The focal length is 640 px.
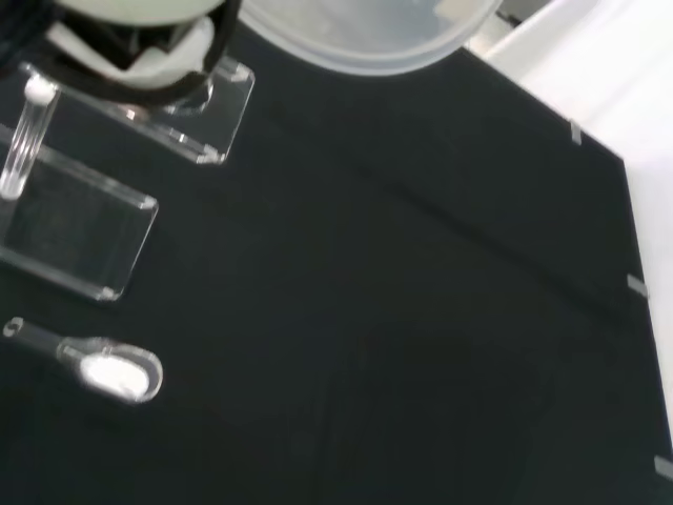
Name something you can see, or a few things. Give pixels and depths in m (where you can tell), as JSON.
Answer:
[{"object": "small white spoon", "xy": [111, 368], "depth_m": 0.448}, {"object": "transparent funnel stand", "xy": [74, 221]}]

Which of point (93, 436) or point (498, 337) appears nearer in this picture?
point (93, 436)

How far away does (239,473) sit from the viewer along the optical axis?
47.4 cm

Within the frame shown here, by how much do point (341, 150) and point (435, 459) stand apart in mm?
329

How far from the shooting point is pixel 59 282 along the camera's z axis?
46.1 centimetres

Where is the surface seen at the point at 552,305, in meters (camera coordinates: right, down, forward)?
(0.260, 0.064, 0.789)

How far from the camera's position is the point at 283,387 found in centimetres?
52.6

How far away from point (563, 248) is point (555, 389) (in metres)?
0.218

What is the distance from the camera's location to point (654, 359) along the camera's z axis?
2.846 ft

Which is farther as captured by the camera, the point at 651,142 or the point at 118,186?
the point at 651,142

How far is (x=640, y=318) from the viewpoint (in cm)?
89.5

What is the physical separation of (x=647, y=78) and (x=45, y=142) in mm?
1059

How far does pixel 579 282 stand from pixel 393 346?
356 mm

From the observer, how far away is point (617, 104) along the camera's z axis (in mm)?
1210

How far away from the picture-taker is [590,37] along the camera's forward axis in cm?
133.4

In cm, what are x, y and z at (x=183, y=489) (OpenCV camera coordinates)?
(-10.8, 16.3, 44.7)

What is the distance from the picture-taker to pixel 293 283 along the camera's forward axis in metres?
0.579

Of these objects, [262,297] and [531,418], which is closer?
[262,297]
